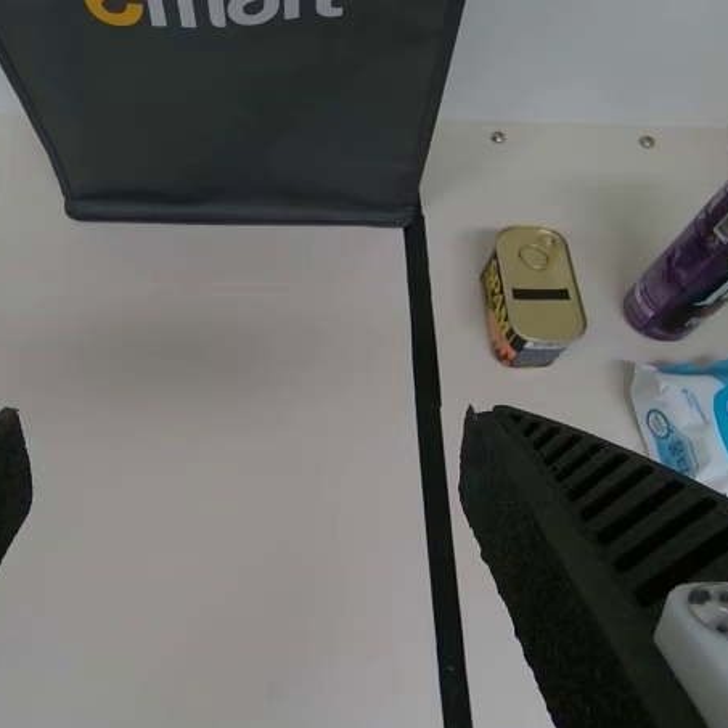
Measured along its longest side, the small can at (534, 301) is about 108 mm.
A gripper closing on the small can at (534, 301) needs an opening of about 63 mm.
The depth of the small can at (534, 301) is 458 mm.
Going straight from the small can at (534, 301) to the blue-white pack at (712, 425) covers 141 mm.
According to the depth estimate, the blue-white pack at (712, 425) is 411 mm from the camera.
